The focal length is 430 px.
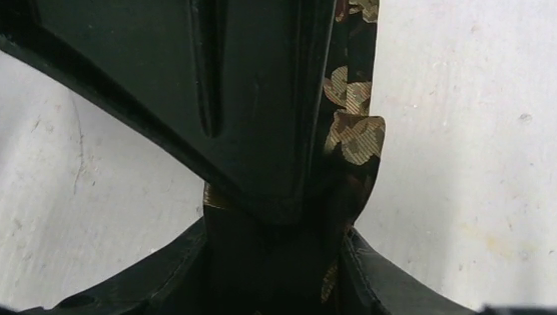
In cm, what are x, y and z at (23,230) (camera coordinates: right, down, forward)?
(-9.0, 2.6, 15.4)

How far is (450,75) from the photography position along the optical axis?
17.3 centimetres

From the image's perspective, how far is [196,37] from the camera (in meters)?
0.076

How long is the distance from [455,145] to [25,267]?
0.162 m

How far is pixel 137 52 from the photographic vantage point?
8.0 centimetres

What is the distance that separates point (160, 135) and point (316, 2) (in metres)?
0.041

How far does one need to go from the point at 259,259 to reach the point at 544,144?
0.415 ft

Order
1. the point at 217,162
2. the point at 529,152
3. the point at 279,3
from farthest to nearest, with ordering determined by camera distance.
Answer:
the point at 529,152 → the point at 217,162 → the point at 279,3

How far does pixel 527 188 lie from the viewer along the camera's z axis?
0.526 feet

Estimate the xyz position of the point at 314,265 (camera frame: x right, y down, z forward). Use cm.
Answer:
(0.9, 2.7, 10.8)

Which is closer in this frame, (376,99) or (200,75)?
(200,75)

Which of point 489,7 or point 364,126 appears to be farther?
point 489,7

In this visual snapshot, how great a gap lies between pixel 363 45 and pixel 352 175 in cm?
3.2

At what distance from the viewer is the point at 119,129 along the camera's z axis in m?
0.165

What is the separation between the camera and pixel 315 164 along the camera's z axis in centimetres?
10.0

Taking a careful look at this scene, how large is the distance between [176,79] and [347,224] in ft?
0.184

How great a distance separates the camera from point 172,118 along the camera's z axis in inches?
3.44

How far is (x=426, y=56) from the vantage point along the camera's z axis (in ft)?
0.577

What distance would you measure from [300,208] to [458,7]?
0.132m

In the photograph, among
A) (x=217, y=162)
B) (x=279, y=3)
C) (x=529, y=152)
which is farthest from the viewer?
(x=529, y=152)

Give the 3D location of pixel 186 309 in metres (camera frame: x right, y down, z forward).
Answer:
(-0.019, 0.031, 0.088)

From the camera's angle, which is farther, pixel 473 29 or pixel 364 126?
pixel 473 29

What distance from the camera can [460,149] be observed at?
0.164 meters
